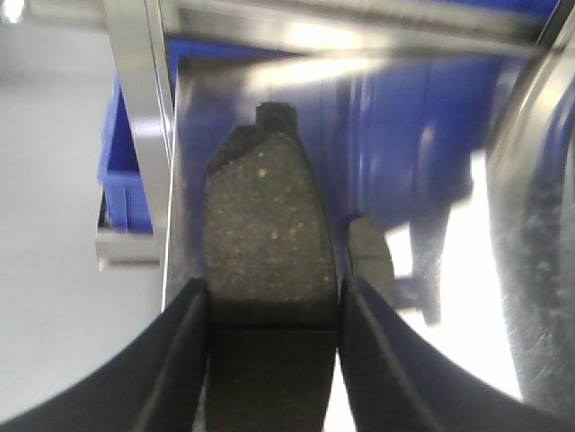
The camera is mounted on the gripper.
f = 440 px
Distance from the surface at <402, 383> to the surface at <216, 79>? It's about 52.6 centimetres.
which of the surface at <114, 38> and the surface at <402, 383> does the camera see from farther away It's the surface at <114, 38>.
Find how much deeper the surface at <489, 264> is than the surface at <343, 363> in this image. Depth difference is 27.8 centimetres.
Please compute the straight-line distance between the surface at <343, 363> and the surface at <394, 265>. Best guess: 28.3 centimetres.
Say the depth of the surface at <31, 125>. About 173.2 centimetres from the camera.
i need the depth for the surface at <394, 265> Depth: 38.0 centimetres.
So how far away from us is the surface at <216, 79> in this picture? Maybe 55.6 centimetres.
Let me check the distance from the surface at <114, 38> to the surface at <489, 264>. The distance is about 48.4 centimetres.
